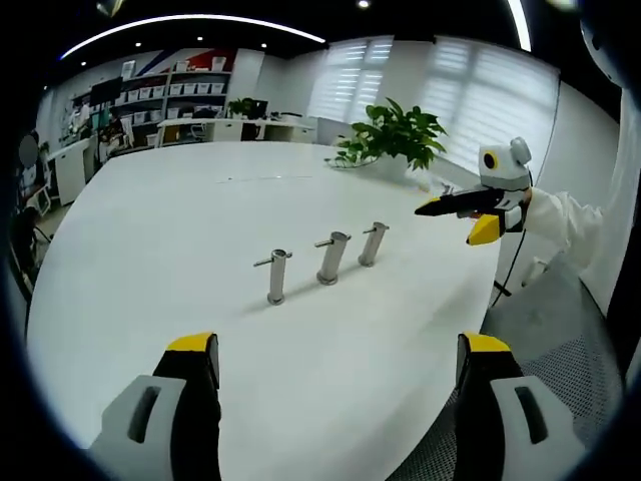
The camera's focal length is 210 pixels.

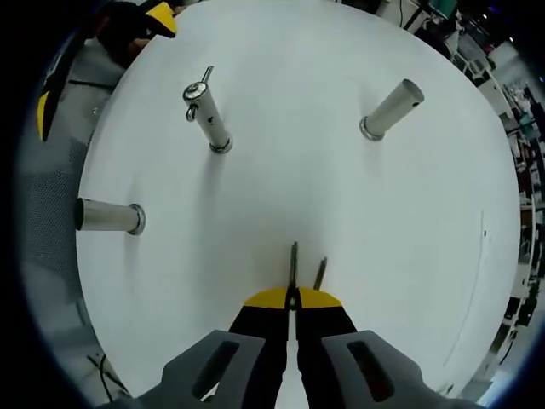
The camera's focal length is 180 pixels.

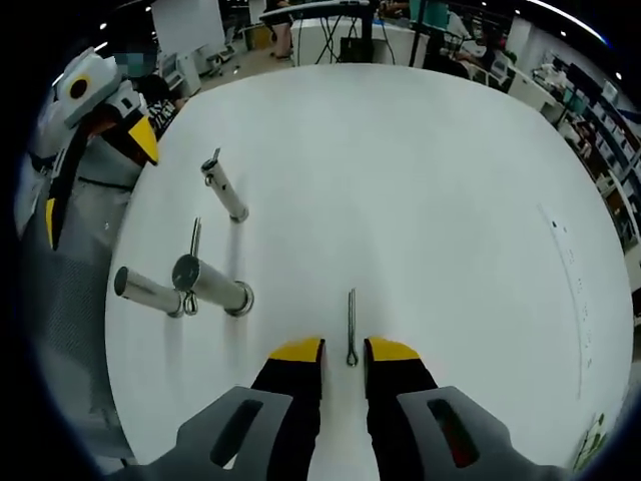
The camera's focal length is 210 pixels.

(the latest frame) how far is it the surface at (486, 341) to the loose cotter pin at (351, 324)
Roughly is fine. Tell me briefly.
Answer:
Looks like 111 mm.
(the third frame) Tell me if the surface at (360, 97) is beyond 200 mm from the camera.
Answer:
yes
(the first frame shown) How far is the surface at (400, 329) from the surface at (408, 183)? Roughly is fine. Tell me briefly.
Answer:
Somewhere around 848 mm.
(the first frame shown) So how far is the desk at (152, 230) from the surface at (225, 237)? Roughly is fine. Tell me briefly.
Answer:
The distance is about 133 mm.
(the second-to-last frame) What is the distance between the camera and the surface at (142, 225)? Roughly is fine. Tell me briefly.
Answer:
114 mm.
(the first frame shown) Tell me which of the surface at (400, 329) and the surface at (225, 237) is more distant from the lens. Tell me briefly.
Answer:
The surface at (225, 237) is the farther one.
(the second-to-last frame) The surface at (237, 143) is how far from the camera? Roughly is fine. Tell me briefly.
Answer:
Its depth is about 129 mm.
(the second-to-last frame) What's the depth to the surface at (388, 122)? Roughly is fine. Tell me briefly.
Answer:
Approximately 113 mm.
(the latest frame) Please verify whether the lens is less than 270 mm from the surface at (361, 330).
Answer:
yes
